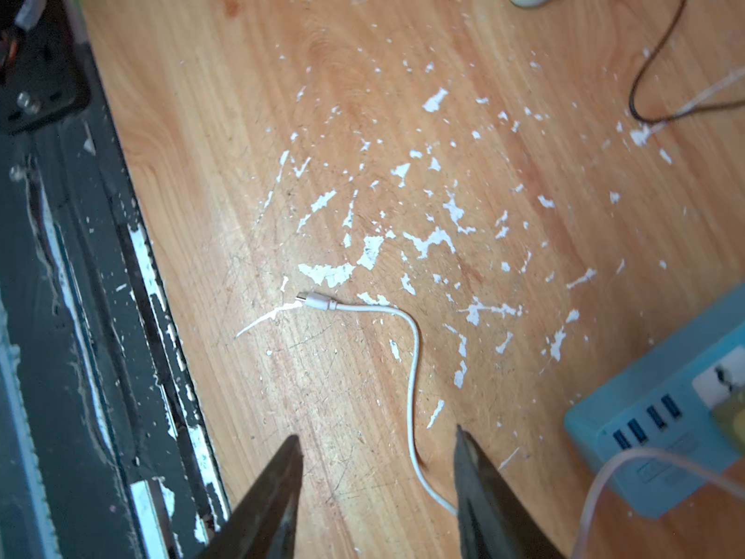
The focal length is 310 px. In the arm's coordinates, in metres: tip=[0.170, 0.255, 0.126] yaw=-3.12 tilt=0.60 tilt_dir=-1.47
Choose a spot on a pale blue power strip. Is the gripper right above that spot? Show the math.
Pale blue power strip: at (731, 330)
Spot straight below the gripper: (390, 380)
Error right in the image ≈ 0.184 m
Error up in the image ≈ 0.033 m
Image right, in the arm's axes = (cos(yaw), sin(yaw)) = (cos(-3.12), sin(-3.12)) = (-1.000, -0.022)
Image up, in the arm's axes = (-sin(yaw), cos(yaw)) = (0.022, -1.000)
Move = error right · image right + error up · image up = 0.184 · (-1.000, -0.022) + 0.033 · (0.022, -1.000) = (-0.183, -0.037) m
Goal = tip + move = (0.170, 0.255) + (-0.183, -0.037) = (-0.013, 0.218) m
Distance to move = √((-0.183)² + (-0.037)²) = 0.187 m
Lined up (within 0.02 m)? 0.187 ≥ 0.02, so no
